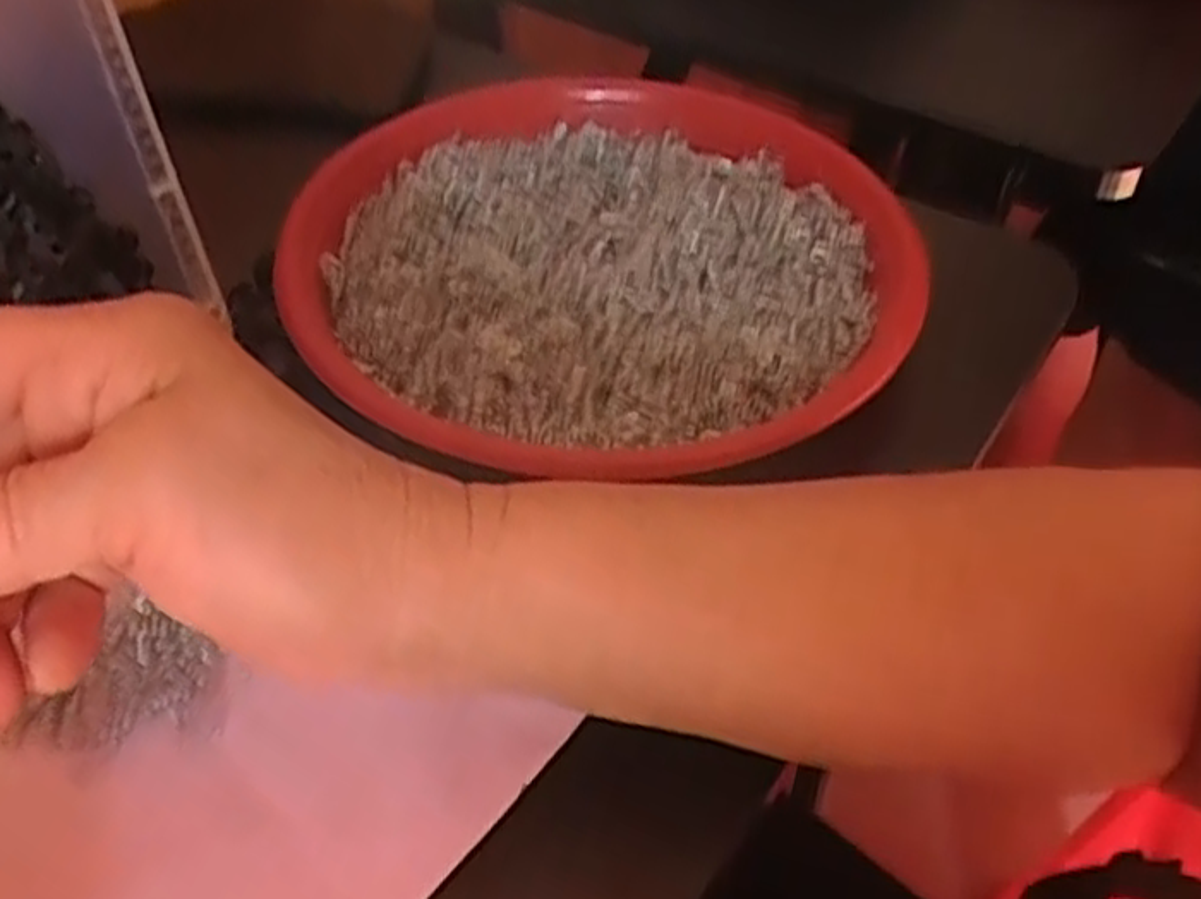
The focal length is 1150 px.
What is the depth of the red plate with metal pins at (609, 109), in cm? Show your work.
Endpoints: (273, 277), (928, 277)
Real size ≈ 25.1 cm
Size in the image = 928 - 273 = 655 px
Distance = focal length × real size / size in the image = 1150 × 25.1 / 655 = 44.1 cm
